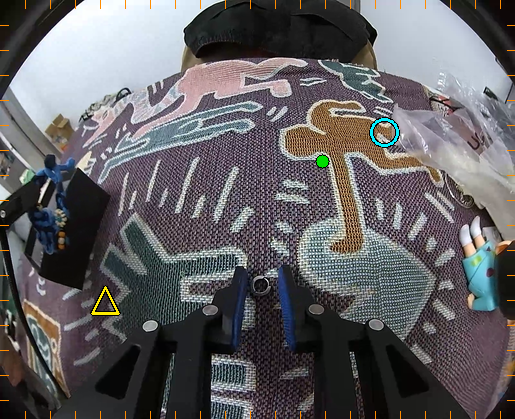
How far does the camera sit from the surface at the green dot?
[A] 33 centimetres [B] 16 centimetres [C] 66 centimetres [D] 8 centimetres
[B]

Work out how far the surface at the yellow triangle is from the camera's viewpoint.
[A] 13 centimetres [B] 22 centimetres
[A]

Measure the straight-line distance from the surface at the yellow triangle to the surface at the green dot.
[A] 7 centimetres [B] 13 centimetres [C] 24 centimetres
[C]

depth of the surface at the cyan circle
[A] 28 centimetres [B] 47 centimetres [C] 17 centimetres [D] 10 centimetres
[C]

